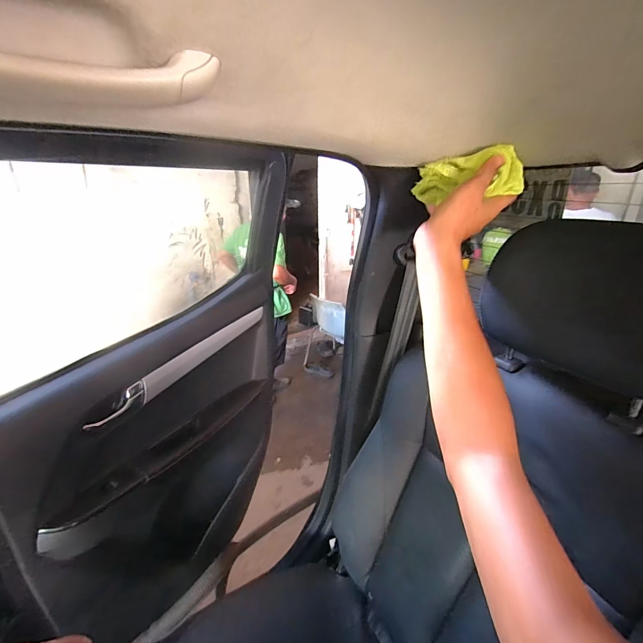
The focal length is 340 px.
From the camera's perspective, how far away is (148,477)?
685 millimetres

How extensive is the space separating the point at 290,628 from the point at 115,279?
2.220m

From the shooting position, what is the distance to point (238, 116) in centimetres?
31.1

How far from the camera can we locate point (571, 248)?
379 mm

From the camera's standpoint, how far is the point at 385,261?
58.7cm

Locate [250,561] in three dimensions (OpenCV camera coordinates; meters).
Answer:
(-0.272, 0.926, 1.312)

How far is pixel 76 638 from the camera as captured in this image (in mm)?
288

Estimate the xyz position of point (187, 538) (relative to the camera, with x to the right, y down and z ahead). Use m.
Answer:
(-0.336, 0.546, 0.854)

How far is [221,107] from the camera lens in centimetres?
29.5

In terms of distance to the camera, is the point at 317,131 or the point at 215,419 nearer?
the point at 317,131

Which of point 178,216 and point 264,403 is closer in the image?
point 264,403

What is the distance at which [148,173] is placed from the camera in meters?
2.067

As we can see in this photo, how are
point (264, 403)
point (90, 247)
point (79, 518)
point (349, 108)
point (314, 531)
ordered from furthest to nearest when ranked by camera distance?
point (90, 247)
point (264, 403)
point (314, 531)
point (79, 518)
point (349, 108)

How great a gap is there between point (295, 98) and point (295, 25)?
65 millimetres

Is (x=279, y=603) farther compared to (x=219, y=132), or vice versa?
(x=279, y=603)

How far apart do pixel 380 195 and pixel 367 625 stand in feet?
2.567

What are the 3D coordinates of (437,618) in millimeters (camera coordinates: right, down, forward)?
(181, 465, 533)

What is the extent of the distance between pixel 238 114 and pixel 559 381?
482 millimetres

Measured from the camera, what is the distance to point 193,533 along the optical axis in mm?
866

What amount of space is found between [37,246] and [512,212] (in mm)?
2158

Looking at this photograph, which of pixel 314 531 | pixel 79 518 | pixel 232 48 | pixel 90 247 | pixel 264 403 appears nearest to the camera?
pixel 232 48

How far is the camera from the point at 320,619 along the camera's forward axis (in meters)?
0.634

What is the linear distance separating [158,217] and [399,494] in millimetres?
2265
